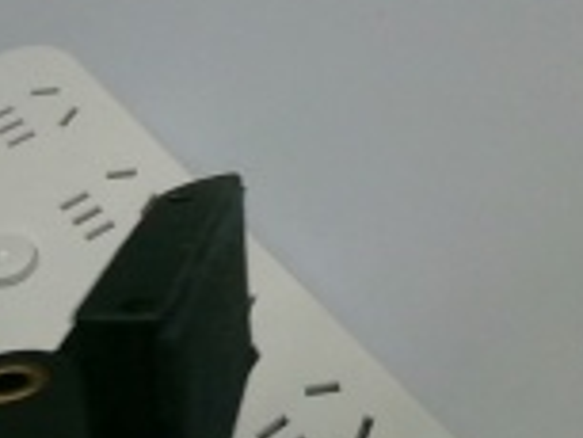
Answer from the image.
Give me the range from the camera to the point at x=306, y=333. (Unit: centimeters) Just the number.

19.1

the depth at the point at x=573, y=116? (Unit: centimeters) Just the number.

27.7

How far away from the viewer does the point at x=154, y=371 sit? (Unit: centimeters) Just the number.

8.0

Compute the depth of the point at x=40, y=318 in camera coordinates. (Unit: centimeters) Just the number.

19.8

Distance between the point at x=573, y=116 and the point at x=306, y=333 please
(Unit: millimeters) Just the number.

141

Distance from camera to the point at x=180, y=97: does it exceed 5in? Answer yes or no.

Yes

